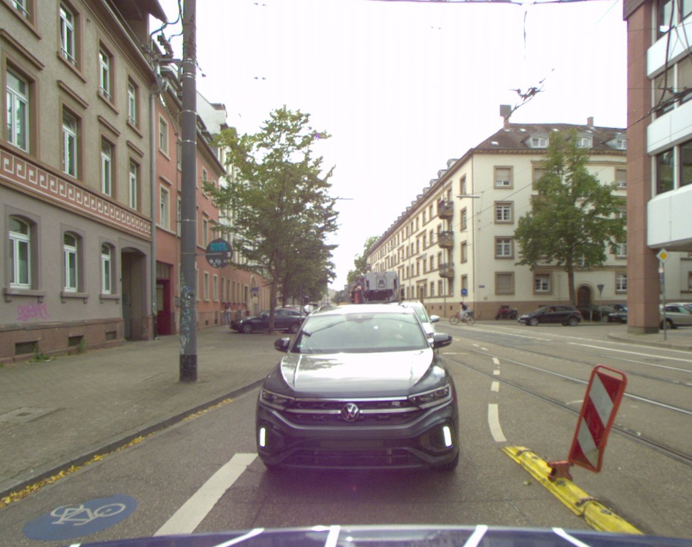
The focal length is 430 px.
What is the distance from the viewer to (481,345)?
1642 cm

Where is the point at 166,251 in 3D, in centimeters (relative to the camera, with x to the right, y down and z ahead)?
(-840, -96, 2015)

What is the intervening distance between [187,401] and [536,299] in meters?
37.6

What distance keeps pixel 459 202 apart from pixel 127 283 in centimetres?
3400

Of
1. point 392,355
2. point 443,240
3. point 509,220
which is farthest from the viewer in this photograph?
point 443,240

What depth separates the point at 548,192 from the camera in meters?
33.6

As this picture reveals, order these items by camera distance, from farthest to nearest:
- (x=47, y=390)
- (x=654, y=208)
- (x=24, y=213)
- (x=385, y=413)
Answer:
(x=654, y=208) → (x=24, y=213) → (x=47, y=390) → (x=385, y=413)

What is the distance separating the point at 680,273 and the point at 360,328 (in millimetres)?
48202

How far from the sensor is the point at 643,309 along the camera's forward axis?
64.1 ft

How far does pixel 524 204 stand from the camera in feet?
130

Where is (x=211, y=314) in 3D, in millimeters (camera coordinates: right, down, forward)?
(-8924, 2825, 28424)

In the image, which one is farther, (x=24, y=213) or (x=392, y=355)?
(x=24, y=213)

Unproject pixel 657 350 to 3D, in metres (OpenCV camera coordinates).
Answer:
(10.87, 2.73, 15.25)

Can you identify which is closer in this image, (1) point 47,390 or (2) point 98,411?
(2) point 98,411

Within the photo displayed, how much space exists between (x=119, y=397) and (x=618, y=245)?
3495cm

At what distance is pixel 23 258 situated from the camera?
1074 centimetres

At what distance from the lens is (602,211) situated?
33104 mm

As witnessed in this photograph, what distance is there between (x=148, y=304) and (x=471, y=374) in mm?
13819

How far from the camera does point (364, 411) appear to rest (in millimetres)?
3232

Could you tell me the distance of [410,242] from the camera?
67703 mm

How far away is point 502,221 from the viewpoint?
130 feet

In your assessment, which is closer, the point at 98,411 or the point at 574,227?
the point at 98,411

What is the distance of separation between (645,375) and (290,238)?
18.5 meters
